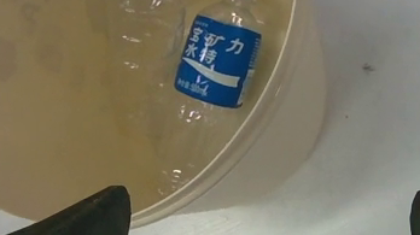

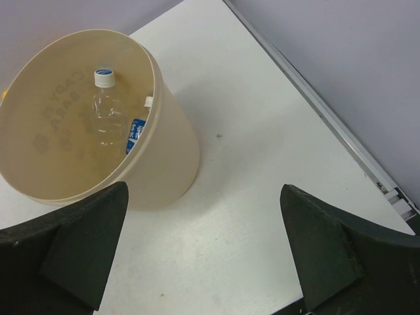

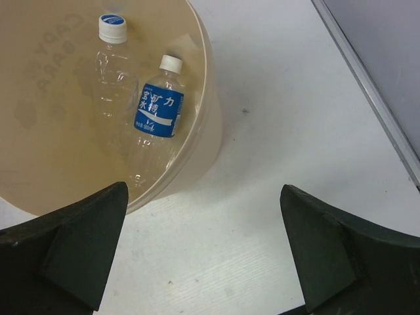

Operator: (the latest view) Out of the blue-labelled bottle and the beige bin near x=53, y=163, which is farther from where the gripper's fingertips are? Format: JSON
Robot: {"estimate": "blue-labelled bottle"}
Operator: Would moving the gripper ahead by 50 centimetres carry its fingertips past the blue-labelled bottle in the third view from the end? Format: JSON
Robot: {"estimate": true}
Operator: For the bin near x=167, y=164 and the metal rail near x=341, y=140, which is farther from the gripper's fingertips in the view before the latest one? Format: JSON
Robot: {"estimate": "metal rail"}
